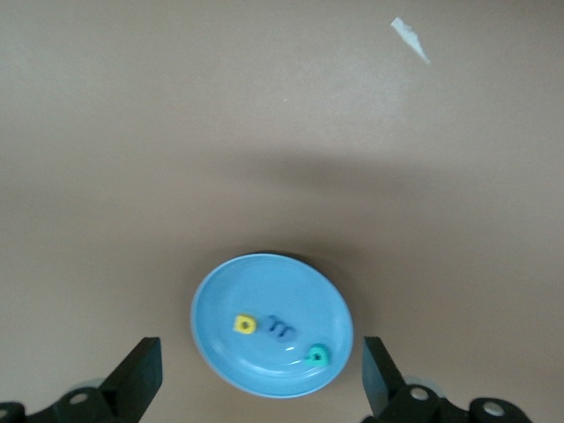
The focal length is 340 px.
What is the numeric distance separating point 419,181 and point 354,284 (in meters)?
0.141

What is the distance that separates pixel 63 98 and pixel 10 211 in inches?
7.27

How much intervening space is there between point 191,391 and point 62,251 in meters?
0.271

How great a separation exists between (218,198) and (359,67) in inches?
8.40

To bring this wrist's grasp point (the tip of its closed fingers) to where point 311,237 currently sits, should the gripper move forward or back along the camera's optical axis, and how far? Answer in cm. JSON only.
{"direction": "forward", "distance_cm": 24.0}

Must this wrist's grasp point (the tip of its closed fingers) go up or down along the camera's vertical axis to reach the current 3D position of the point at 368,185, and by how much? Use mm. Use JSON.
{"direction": "up", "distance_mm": 95}

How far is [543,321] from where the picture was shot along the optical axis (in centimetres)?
38.3

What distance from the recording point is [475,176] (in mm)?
358

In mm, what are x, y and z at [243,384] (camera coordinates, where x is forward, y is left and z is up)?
(446, 54, -222)

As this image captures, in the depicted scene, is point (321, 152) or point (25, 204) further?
point (25, 204)

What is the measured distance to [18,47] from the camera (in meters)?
0.406

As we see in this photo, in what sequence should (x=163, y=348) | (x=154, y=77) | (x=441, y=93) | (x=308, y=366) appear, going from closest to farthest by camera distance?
(x=441, y=93) → (x=154, y=77) → (x=308, y=366) → (x=163, y=348)

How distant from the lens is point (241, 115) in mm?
382

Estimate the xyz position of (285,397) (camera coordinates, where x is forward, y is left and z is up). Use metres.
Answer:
(0.434, -0.002, -0.234)

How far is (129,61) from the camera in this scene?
0.388 m

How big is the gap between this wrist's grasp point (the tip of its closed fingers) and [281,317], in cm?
27.7

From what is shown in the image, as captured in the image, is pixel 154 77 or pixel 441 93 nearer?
pixel 441 93

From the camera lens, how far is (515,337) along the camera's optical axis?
0.393 meters

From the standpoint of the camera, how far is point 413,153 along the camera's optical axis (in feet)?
1.189

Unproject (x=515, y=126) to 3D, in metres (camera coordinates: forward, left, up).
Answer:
(0.340, -0.231, 0.089)

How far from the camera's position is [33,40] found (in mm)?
401

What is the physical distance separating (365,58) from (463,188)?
0.171 meters

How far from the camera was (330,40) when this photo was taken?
13.71 inches

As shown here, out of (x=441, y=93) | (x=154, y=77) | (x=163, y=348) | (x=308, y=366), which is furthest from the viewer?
(x=163, y=348)

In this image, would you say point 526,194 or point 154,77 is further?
point 154,77

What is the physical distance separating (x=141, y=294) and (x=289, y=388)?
234 millimetres

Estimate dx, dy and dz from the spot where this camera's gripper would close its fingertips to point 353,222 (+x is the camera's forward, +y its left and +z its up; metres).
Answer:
(0.228, -0.089, 0.054)
